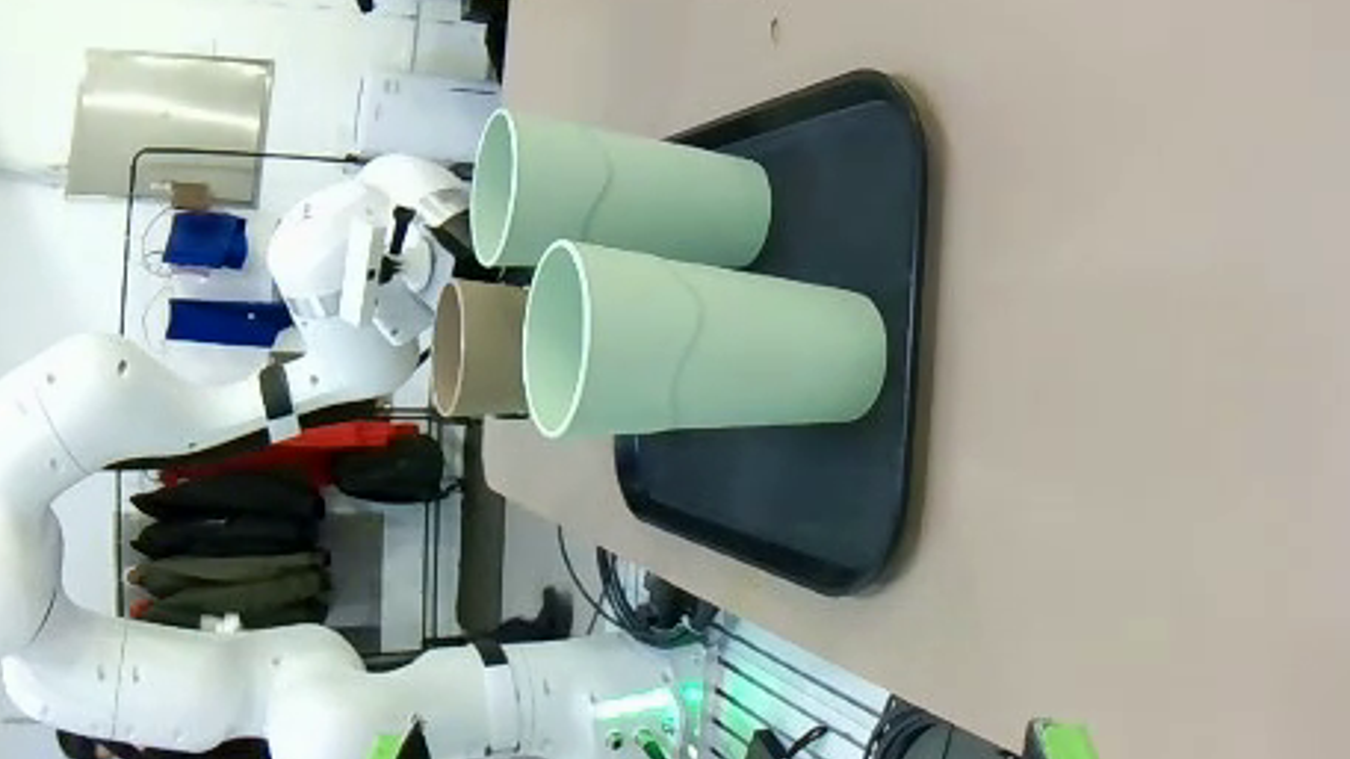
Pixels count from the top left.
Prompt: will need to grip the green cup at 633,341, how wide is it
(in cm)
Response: 7.2 cm

